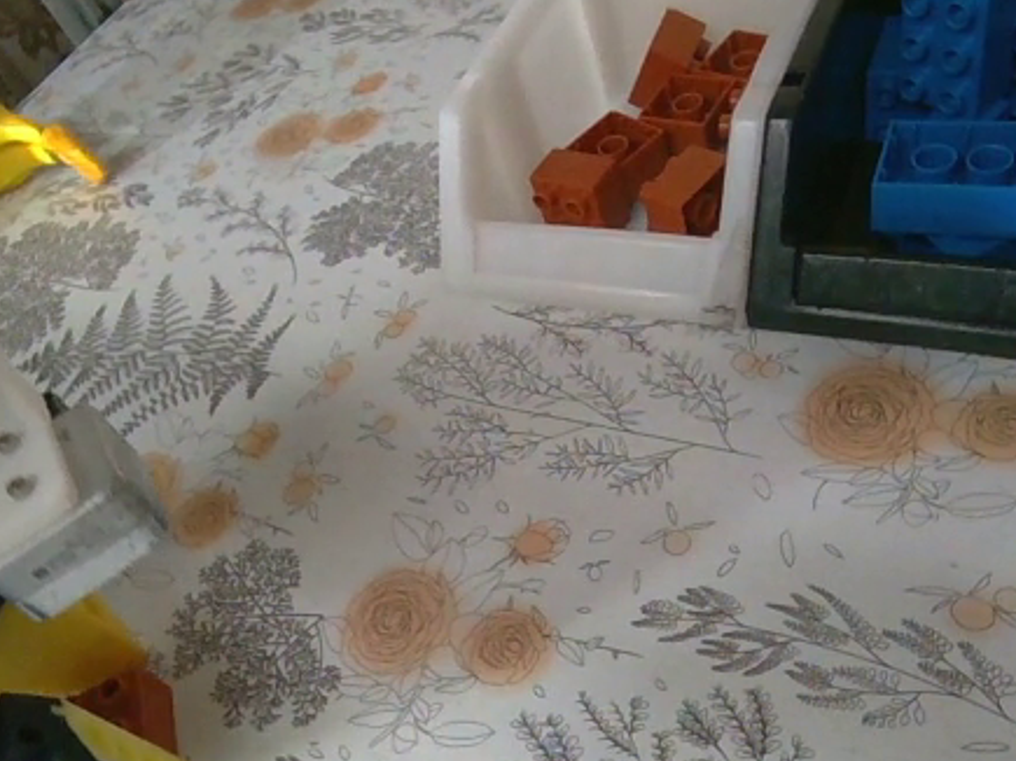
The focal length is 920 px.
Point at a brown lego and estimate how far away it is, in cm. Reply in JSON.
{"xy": [680, 45], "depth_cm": 39.6}
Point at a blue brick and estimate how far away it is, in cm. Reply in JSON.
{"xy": [951, 178], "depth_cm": 28.1}
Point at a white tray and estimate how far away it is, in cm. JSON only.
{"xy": [561, 61], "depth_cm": 39.0}
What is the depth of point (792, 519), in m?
0.291
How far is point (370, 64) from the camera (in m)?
0.532
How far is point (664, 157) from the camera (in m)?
0.381
